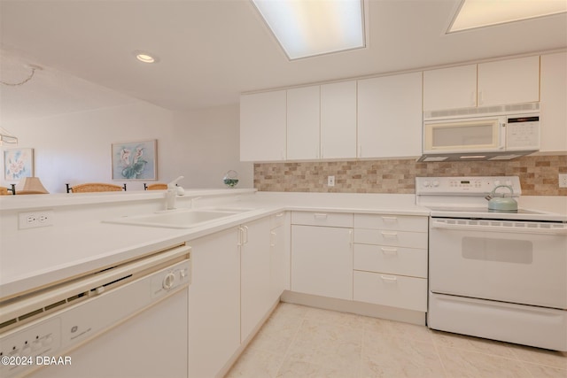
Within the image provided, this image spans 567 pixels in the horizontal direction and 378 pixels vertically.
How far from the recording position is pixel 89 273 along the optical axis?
25.3 inches

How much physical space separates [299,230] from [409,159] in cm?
129

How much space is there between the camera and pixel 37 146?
192 inches

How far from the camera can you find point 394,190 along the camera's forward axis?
237cm

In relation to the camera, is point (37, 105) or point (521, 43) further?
point (37, 105)

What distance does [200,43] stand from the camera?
1720 mm

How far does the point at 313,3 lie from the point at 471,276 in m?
2.08

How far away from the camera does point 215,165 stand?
3.30 metres

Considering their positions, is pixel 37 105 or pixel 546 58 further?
pixel 37 105

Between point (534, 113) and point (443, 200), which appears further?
point (443, 200)

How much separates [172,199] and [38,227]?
0.70 meters

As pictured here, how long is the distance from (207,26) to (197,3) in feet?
0.63

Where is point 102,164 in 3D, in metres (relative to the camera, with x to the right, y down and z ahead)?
(-3.22, -0.44, 4.25)

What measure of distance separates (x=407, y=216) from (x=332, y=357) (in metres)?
1.12

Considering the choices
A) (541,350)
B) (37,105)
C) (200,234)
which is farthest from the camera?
(37,105)

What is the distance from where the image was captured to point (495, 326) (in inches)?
63.5

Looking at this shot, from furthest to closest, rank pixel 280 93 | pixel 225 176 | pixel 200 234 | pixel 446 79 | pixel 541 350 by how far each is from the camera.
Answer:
1. pixel 225 176
2. pixel 280 93
3. pixel 446 79
4. pixel 541 350
5. pixel 200 234

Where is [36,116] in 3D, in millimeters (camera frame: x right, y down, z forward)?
(-4896, -1441, 4742)

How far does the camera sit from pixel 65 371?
582 millimetres

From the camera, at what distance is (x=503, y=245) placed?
1601 millimetres

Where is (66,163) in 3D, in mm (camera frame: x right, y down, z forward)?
(-4142, -491, 4570)

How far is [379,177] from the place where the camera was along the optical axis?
7.95ft

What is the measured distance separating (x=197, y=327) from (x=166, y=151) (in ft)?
10.5
